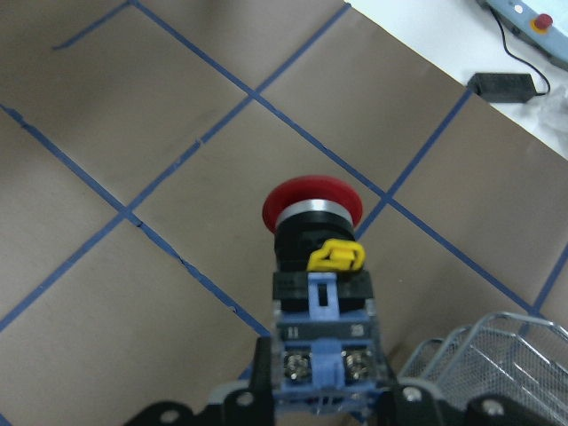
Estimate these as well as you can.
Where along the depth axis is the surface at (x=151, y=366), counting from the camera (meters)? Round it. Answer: Looks like 0.45 meters.
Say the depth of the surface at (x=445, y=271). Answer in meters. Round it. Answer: It's about 0.52 meters away.
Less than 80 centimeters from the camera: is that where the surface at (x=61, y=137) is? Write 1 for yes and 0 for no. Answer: 1
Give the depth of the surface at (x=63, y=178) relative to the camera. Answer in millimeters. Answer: About 509 millimeters.
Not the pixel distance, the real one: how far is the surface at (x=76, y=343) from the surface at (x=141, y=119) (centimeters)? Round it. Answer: Roughly 29 centimeters.
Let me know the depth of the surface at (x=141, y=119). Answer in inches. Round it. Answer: It's roughly 22 inches from the lens.
